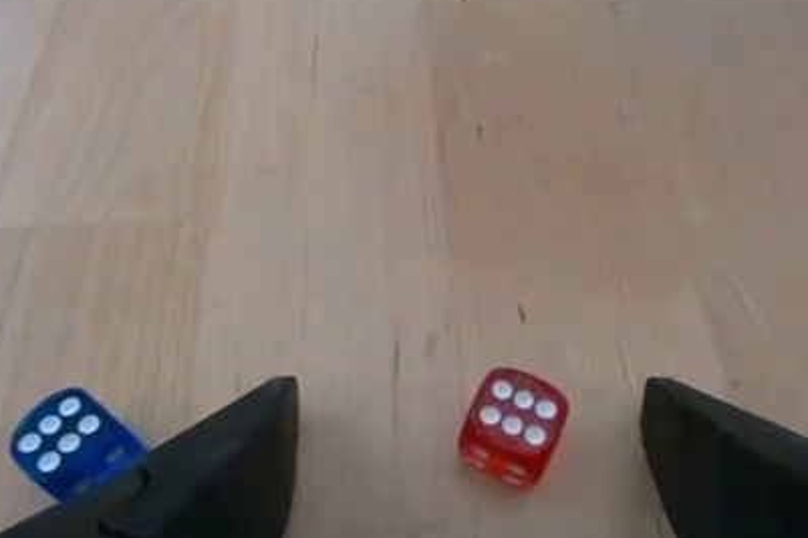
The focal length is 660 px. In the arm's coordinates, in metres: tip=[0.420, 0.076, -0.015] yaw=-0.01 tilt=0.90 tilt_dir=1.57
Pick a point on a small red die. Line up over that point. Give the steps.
Small red die: at (510, 424)
Going straight down, the gripper lands at: (482, 406)
Error right in the image: about 0.003 m
Error up in the image: about -0.007 m
Image right, in the arm's axes = (cos(yaw), sin(yaw)) = (cos(-0.01), sin(-0.01)) = (1.000, -0.010)
Image up, in the arm's axes = (-sin(yaw), cos(yaw)) = (0.010, 1.000)
Move = error right * image right + error up * image up = 0.003 * (1.000, -0.010) + (-0.007) * (0.010, 1.000) = (0.003, -0.007) m
Goal = tip + move = (0.420, 0.076) + (0.003, -0.007) = (0.423, 0.069) m
Distance to move = sqrt(0.003^2 + (-0.007)^2) = 0.008 m
Lined up before moving (within 0.02 m)? 0.008 < 0.02, so yes
